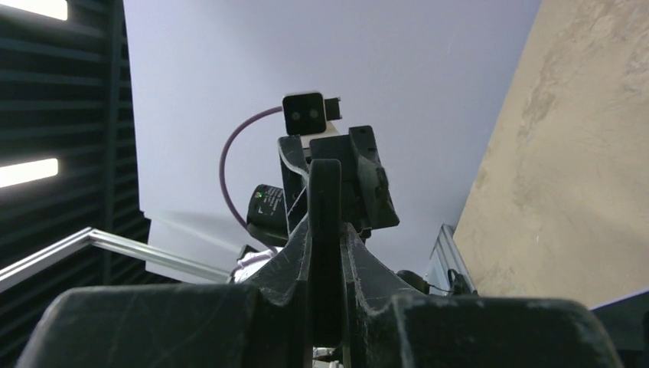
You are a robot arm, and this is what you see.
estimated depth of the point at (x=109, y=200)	2495 millimeters
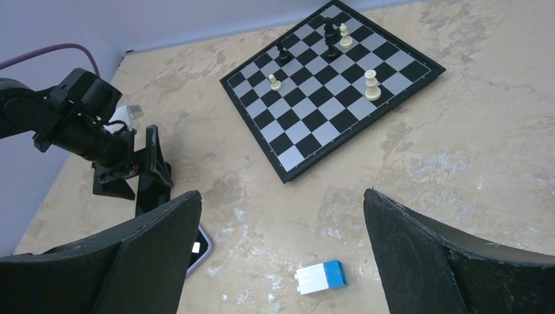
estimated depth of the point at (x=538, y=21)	449 millimeters
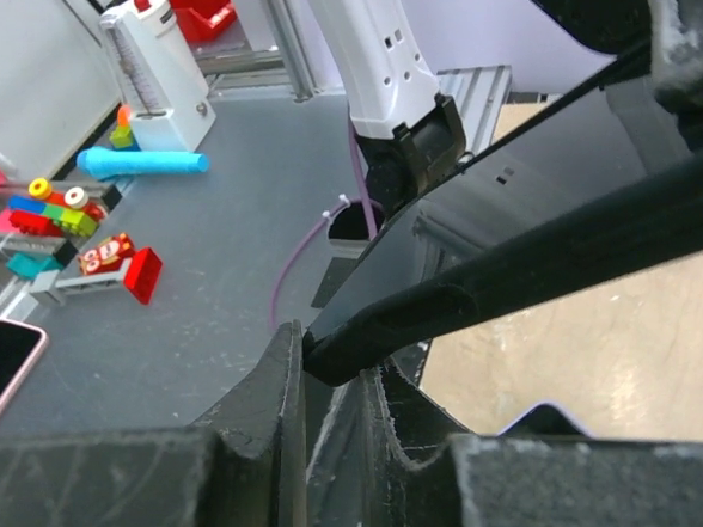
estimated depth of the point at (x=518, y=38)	664 millimeters
